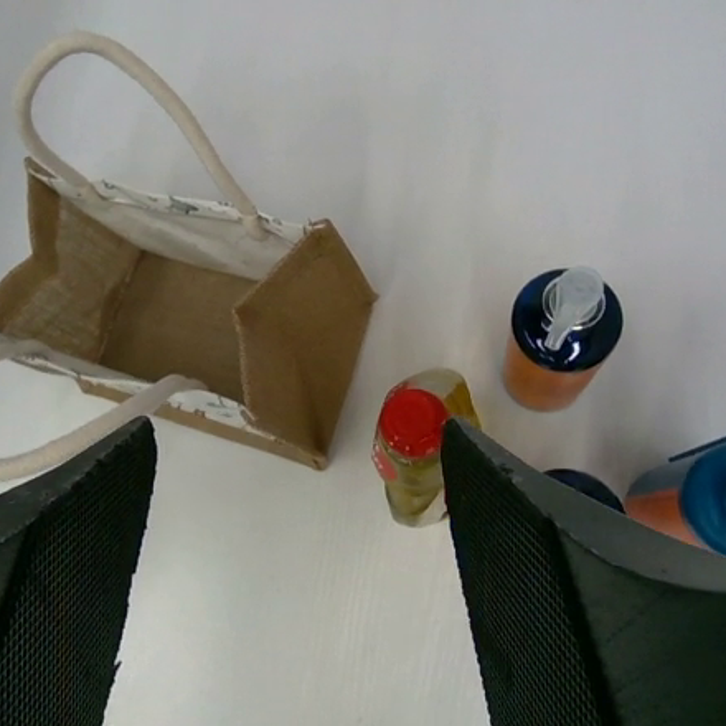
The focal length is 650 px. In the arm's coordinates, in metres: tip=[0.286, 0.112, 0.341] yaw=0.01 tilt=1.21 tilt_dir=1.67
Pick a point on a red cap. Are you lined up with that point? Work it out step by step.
Red cap: at (413, 416)
Spot straight below the gripper: (390, 498)
Gap right in the picture ≈ 0.018 m
Gap up in the picture ≈ 0.028 m
Picture right, in the arm's axes = (cos(yaw), sin(yaw)) = (cos(0.01), sin(0.01)) = (1.000, 0.010)
Picture up, in the arm's axes = (-sin(yaw), cos(yaw)) = (-0.010, 1.000)
Move = gap right · picture right + gap up · picture up = 0.018 · (1.000, 0.010) + 0.028 · (-0.010, 1.000) = (0.018, 0.028) m
Target = tip + move = (0.286, 0.112) + (0.018, 0.028) = (0.304, 0.140) m
Distance to move = √(0.018² + 0.028²) = 0.033 m
Lined up (within 0.02 m)? 0.033 ≥ 0.02, so no
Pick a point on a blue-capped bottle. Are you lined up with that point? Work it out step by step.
Blue-capped bottle: at (566, 320)
Spot straight below the gripper: (390, 498)
Gap right in the picture ≈ 0.088 m
Gap up in the picture ≈ 0.073 m
Picture right, in the arm's axes = (cos(yaw), sin(yaw)) = (cos(0.01), sin(0.01)) = (1.000, 0.010)
Picture up, in the arm's axes = (-sin(yaw), cos(yaw)) = (-0.010, 1.000)
Move = gap right · picture right + gap up · picture up = 0.088 · (1.000, 0.010) + 0.073 · (-0.010, 1.000) = (0.087, 0.074) m
Target = tip + move = (0.286, 0.112) + (0.087, 0.074) = (0.373, 0.186) m
Distance to move = √(0.087² + 0.074²) = 0.114 m
Lined up (within 0.02 m)? 0.114 ≥ 0.02, so no
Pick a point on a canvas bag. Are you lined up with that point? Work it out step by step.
Canvas bag: at (137, 315)
Spot straight below the gripper: (390, 498)
Gap right in the picture ≈ -0.217 m
Gap up in the picture ≈ 0.162 m
Picture right, in the arm's axes = (cos(yaw), sin(yaw)) = (cos(0.01), sin(0.01)) = (1.000, 0.010)
Picture up, in the arm's axes = (-sin(yaw), cos(yaw)) = (-0.010, 1.000)
Move = gap right · picture right + gap up · picture up = -0.217 · (1.000, 0.010) + 0.162 · (-0.010, 1.000) = (-0.219, 0.160) m
Target = tip + move = (0.286, 0.112) + (-0.219, 0.160) = (0.067, 0.272) m
Distance to move = √((-0.219)² + 0.160²) = 0.271 m
Lined up (within 0.02 m)? 0.271 ≥ 0.02, so no
